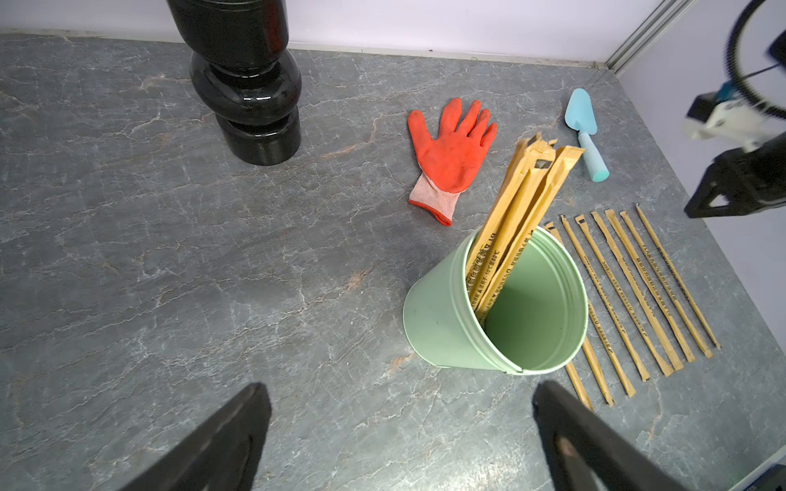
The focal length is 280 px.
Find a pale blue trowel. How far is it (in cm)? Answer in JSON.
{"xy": [579, 116], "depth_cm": 52.8}
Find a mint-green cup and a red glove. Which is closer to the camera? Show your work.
Mint-green cup: pixel (530, 340), depth ≈ 24.0 cm
Red glove: pixel (451, 156), depth ≈ 41.7 cm
Comparison: 24.0 < 41.7
Closer: mint-green cup
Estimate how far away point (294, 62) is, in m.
0.29
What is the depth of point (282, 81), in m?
0.28
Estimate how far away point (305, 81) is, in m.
0.42
